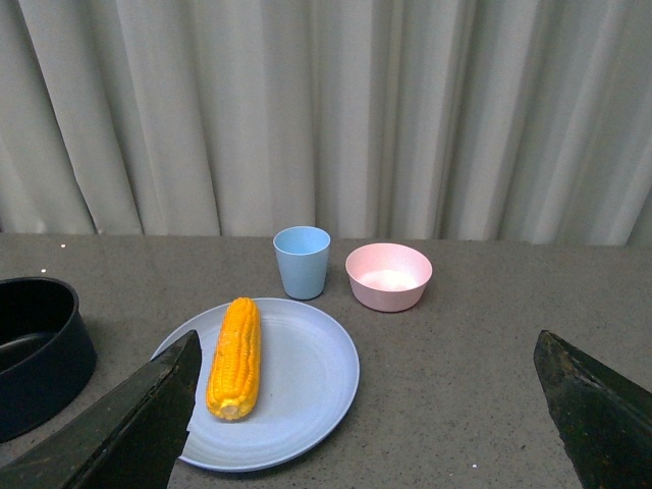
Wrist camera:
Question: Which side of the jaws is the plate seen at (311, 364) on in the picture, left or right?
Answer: Left

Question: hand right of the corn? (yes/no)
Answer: Yes

